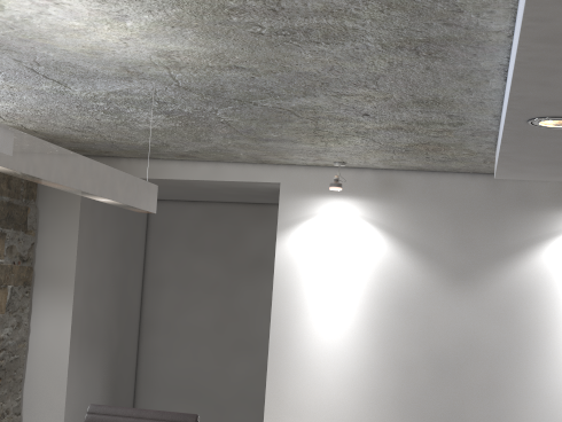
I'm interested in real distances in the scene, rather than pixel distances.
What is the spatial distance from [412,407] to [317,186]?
1458 millimetres

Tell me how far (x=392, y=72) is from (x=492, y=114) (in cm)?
80

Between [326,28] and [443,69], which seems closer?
[326,28]

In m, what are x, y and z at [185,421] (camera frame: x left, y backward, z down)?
(0.38, -4.05, 0.85)

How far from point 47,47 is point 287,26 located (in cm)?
97

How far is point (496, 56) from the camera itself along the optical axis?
330 centimetres

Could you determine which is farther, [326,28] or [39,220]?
[39,220]

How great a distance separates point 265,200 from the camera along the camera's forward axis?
7.45 m

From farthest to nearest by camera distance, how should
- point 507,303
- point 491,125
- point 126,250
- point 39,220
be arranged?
point 126,250 → point 39,220 → point 507,303 → point 491,125

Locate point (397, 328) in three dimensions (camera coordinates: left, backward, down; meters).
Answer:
(-0.70, -6.08, 0.71)

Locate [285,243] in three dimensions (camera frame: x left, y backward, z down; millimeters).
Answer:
(-25, -6259, 202)

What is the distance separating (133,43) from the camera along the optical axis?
11.3 feet

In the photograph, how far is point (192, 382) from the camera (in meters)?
7.68

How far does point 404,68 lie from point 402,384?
2947 mm

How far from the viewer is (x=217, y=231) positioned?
7.75m

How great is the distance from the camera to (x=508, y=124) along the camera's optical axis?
370cm

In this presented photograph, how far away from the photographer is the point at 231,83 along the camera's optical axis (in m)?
4.00

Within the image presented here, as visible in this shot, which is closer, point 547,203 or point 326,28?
point 326,28

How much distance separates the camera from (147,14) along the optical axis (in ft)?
10.1

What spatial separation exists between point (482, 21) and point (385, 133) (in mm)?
2004

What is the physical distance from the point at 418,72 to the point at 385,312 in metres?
2.74

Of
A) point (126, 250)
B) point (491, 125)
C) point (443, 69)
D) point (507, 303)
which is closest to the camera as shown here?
point (443, 69)

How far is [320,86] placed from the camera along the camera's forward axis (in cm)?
395
